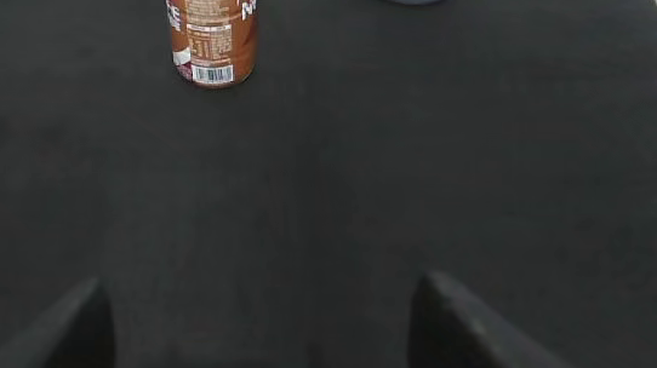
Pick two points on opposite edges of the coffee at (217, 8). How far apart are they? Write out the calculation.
Actual size ≈ 4.9 cm
Edge pixels: (166, 8), (256, 8)
Size in the image = 256 - 166 = 90 px
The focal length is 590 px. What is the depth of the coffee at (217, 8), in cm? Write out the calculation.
Distance from the camera = focal length × actual size / size in the image = 590 × 4.9 / 90 = 32.1 cm
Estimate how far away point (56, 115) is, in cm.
33.5
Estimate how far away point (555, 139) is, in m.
0.33
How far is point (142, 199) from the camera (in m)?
0.30
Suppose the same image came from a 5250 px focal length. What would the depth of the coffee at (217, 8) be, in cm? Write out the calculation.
Distance from the camera = focal length × actual size / size in the image = 5250 × 4.9 / 90 = 285.8 cm
